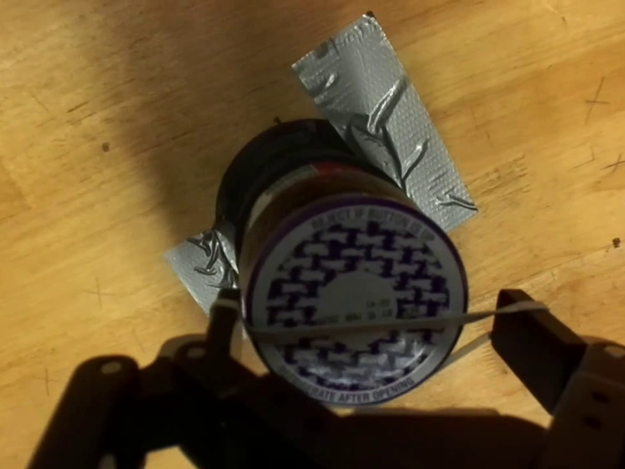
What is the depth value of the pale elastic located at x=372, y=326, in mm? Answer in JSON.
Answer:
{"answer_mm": 150}
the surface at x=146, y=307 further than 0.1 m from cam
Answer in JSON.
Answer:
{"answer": true}
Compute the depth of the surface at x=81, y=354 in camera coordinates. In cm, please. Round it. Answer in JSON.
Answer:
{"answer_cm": 28}
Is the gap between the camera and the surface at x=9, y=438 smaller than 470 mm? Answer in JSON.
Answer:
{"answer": true}
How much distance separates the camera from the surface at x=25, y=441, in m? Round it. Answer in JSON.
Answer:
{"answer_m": 0.29}
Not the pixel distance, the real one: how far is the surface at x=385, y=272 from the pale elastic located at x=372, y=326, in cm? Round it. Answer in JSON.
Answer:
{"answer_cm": 2}
